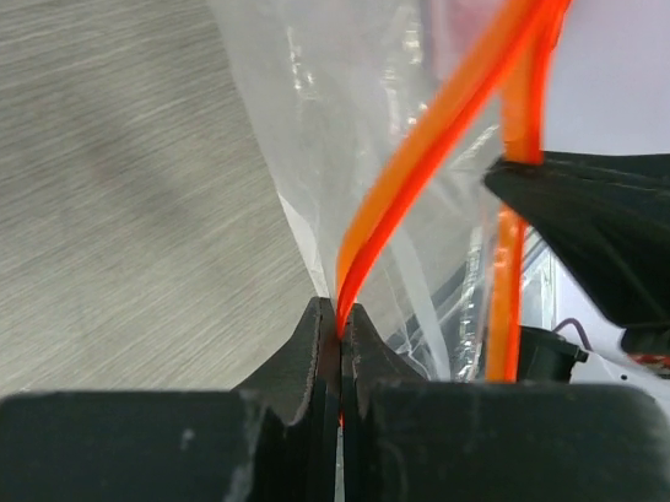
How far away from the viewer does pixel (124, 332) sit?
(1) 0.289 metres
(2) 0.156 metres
1
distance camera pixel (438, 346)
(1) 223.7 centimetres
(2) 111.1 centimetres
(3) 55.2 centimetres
3
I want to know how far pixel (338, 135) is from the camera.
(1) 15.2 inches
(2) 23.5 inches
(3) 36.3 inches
1
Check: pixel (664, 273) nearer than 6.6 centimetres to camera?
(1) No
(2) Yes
1
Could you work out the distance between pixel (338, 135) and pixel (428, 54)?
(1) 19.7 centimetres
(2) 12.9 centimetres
2
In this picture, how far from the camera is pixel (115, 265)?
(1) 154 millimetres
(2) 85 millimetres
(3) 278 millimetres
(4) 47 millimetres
3
